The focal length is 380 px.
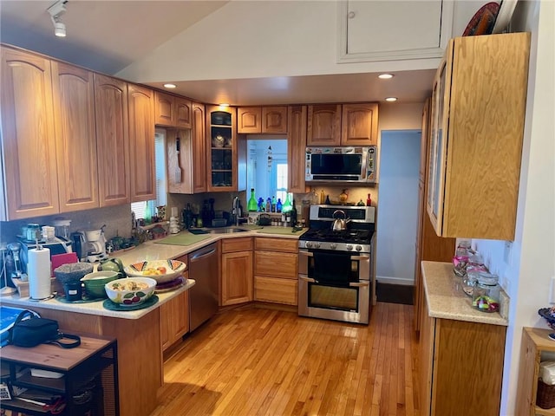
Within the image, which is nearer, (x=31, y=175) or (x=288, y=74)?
(x=31, y=175)

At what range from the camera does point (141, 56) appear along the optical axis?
3.15 meters

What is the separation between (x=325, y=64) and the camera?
9.27 feet

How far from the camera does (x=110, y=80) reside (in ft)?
9.37

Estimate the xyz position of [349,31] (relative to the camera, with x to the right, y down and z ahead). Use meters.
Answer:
(0.51, -1.26, 2.73)

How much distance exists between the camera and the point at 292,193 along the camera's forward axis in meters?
4.72

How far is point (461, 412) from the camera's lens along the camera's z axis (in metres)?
1.96

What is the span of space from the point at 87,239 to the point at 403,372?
2.71 m

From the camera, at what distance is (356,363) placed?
324cm

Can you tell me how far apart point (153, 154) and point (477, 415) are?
3.01m

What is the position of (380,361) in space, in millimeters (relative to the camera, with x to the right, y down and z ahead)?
(877, 1313, 3262)

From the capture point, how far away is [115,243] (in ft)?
10.9

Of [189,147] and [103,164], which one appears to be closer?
[103,164]

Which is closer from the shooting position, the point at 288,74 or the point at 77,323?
the point at 77,323

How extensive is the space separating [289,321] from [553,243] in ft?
9.31

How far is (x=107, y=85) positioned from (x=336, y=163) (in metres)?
2.41

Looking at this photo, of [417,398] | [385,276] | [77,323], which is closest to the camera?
[77,323]

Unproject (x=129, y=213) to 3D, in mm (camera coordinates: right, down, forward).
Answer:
(-1400, 53, 3621)

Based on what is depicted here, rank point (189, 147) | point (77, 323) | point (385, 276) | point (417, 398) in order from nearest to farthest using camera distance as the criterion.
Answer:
point (77, 323) < point (417, 398) < point (189, 147) < point (385, 276)

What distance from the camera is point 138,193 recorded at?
3.25 meters

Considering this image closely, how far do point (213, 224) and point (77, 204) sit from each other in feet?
6.86

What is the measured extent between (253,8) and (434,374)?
9.05 ft

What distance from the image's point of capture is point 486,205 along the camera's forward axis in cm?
187
